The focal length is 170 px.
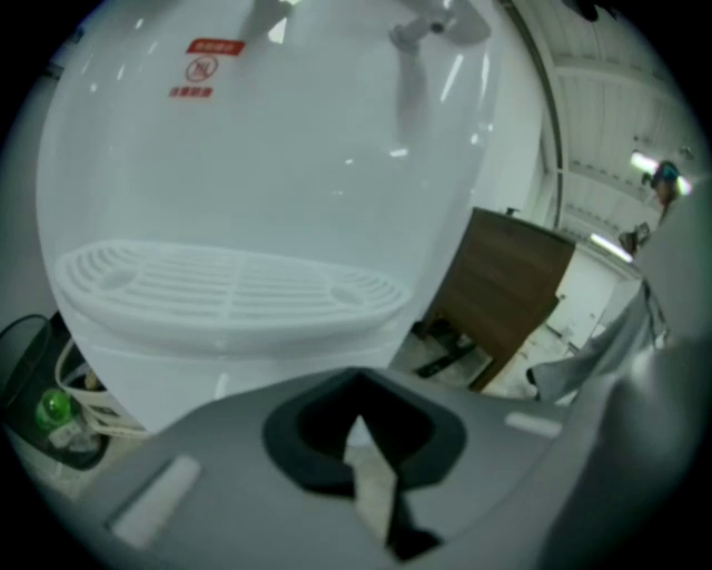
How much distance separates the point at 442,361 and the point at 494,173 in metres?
1.033

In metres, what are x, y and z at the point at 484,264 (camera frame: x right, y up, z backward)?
(0.572, 0.092, -0.648)

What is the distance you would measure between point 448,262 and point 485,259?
17.3 centimetres

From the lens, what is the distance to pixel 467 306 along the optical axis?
70.7 cm

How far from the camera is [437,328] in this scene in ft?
3.379

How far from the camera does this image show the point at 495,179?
66.7cm

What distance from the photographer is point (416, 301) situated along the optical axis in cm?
75.2

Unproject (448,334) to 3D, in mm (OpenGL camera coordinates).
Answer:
(610, -332, -1014)

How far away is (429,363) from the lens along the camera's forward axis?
729 mm

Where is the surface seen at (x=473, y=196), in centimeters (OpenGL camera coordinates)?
(54.0, 41.2, -63.8)

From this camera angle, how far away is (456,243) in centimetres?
72.9

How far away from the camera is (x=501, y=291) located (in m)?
0.587

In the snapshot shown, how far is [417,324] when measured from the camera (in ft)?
2.935

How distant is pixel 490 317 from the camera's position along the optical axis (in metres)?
0.620
